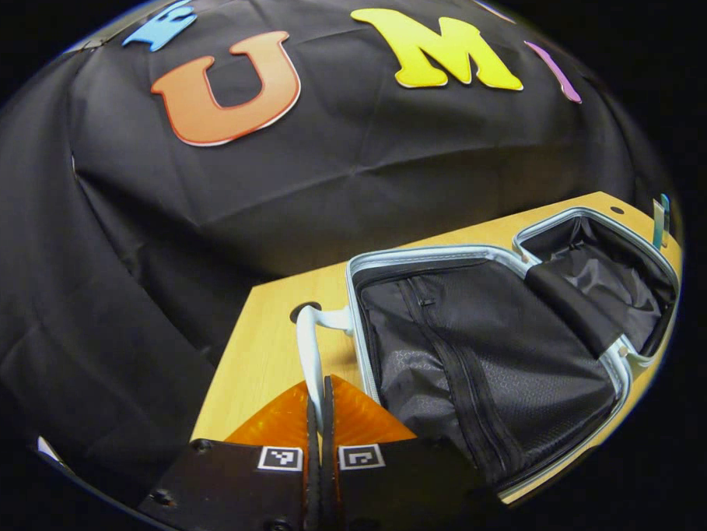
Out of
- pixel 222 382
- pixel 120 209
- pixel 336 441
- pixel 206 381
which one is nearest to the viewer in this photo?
pixel 336 441

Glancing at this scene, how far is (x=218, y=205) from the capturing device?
392mm

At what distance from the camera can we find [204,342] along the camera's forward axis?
1.677ft

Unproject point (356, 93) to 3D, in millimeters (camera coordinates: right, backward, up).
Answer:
(18, -331, 340)

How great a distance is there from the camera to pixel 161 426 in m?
0.300

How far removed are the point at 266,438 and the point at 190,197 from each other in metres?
0.465

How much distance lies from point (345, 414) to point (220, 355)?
0.573 metres

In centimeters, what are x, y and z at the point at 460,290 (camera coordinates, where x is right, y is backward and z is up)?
(11.1, -24.0, -2.8)

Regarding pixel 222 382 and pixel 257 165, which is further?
pixel 257 165

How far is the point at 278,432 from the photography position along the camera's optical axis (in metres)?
0.070

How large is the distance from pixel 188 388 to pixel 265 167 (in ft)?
1.833

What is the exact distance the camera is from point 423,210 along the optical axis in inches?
17.95

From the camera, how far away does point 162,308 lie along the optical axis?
0.427 metres

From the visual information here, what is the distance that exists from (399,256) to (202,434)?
0.323 m

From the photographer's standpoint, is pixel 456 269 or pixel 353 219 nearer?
pixel 456 269

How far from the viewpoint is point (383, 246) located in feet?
1.594

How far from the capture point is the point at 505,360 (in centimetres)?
15.4
